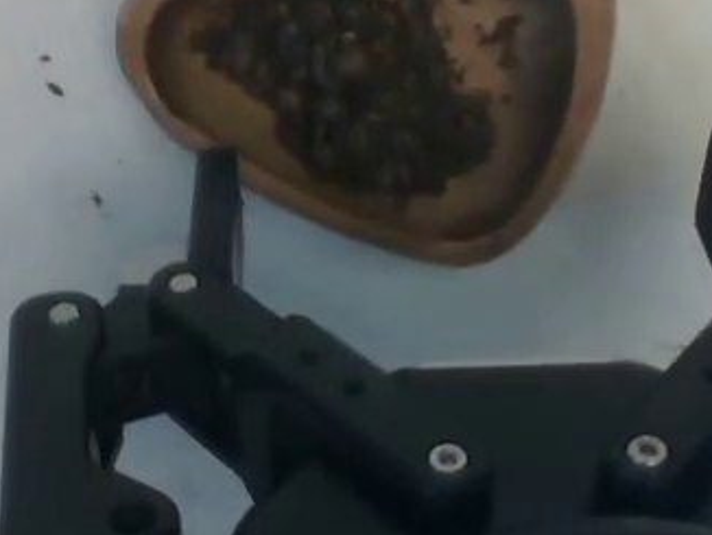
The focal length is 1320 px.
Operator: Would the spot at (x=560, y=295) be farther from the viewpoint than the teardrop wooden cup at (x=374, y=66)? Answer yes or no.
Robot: yes
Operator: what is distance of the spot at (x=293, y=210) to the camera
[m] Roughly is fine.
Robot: Close to 0.29 meters.
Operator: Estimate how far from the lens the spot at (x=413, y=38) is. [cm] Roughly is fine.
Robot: Around 28 centimeters.
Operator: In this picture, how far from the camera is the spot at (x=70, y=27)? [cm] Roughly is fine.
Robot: About 28 centimeters from the camera.
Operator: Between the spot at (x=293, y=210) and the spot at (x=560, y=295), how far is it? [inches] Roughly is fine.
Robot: Somewhere around 3 inches.
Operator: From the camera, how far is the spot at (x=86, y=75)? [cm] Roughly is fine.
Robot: The camera is 28 centimeters from the spot at (x=86, y=75).
